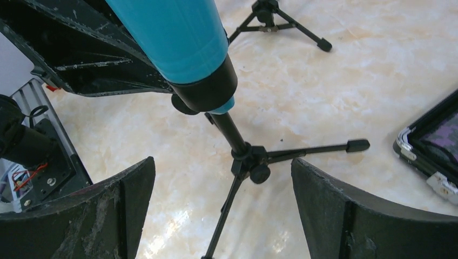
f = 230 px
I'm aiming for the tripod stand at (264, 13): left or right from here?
right
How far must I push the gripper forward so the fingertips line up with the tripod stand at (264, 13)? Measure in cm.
about 29.4 cm
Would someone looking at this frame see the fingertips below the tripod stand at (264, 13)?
yes
